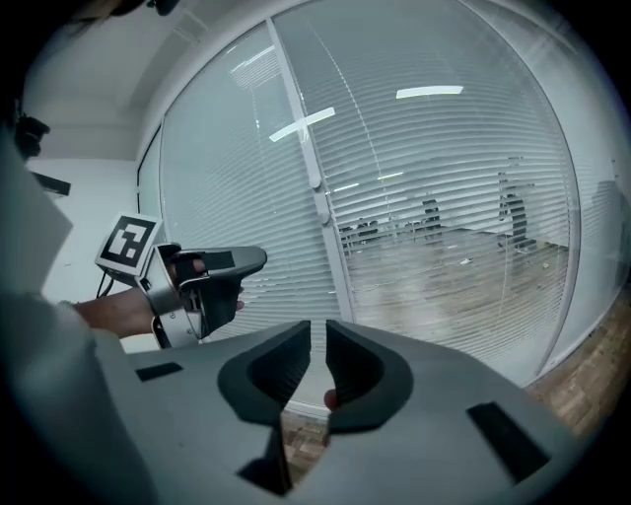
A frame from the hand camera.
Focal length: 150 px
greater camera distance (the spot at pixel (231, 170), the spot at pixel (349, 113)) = the spot at pixel (231, 170)
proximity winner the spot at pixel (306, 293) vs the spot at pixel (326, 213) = the spot at pixel (326, 213)
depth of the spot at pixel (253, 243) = 57.9 centimetres
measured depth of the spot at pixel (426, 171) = 34.8 centimetres
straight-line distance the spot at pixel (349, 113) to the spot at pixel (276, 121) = 27.8 centimetres
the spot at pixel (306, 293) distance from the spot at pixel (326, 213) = 29.1 centimetres
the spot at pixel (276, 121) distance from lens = 45.9 centimetres
